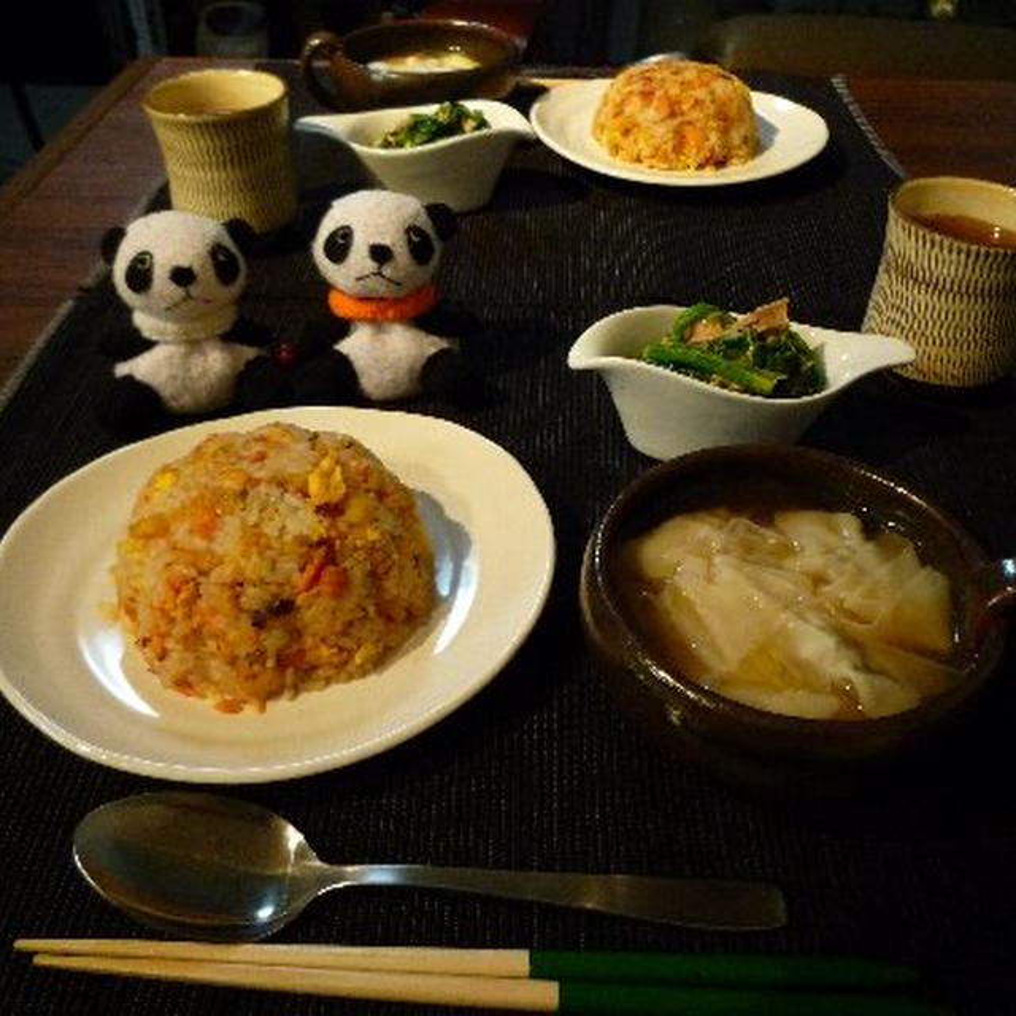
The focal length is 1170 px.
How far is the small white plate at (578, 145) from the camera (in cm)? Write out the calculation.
Endpoints: (530, 123), (826, 147)
True size ~ 18.0 cm
Size in pixels = sqrt((826 - 530)**2 + (147 - 123)**2) = 297 px
Depth = focal length * true size / size in pixels = 1170 * 18.0 / 297 = 70.9 cm
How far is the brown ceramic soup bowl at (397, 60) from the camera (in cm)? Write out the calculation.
Endpoints: (302, 72), (521, 53)
True size ~ 13.7 cm
Size in pixels = sqrt((521 - 302)**2 + (72 - 53)**2) = 220 px
Depth = focal length * true size / size in pixels = 1170 * 13.7 / 220 = 72.9 cm
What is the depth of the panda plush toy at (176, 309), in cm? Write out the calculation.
Endpoints: (172, 209), (172, 427)
True size ~ 8.9 cm
Size in pixels = 427 - 209 = 218 px
Depth = focal length * true size / size in pixels = 1170 * 8.9 / 218 = 47.8 cm
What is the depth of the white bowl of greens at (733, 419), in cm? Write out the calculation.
Endpoints: (567, 360), (913, 360)
True size ~ 13.3 cm
Size in pixels = 913 - 567 = 346 px
Depth = focal length * true size / size in pixels = 1170 * 13.3 / 346 = 45.0 cm
